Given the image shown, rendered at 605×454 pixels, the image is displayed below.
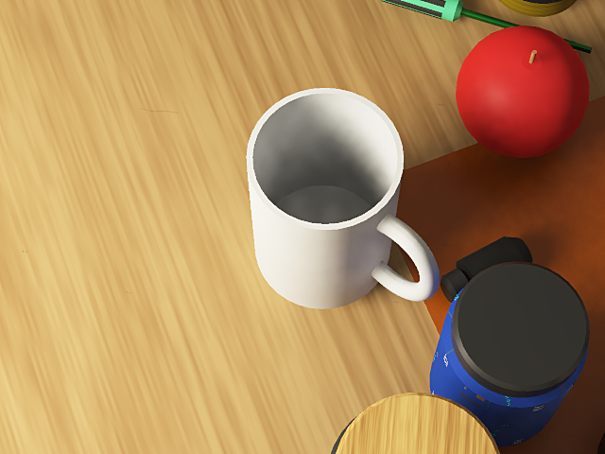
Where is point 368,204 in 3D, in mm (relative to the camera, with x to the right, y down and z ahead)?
(37, -13, 755)

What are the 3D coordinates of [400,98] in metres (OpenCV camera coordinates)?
(0.057, -0.075, 0.785)

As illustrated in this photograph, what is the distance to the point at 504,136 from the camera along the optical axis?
0.73 meters

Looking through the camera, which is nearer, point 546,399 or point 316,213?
point 546,399

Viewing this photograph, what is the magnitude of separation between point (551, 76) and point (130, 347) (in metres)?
0.27

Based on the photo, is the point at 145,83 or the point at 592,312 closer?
the point at 592,312

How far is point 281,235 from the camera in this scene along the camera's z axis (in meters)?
0.66

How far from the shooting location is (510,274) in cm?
63.0

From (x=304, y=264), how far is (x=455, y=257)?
0.11 meters

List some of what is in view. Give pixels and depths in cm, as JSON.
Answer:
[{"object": "jar", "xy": [511, 348], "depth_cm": 61.6}]

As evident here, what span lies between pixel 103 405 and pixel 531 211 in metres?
0.26

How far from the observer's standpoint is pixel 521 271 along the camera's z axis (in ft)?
2.07

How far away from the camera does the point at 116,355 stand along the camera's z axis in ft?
2.38

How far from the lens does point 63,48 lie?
2.622 feet

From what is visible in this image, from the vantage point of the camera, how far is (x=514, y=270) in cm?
63.1

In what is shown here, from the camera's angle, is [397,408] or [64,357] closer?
[397,408]

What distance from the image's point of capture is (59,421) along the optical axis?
0.71 meters

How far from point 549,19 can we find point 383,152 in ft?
0.61
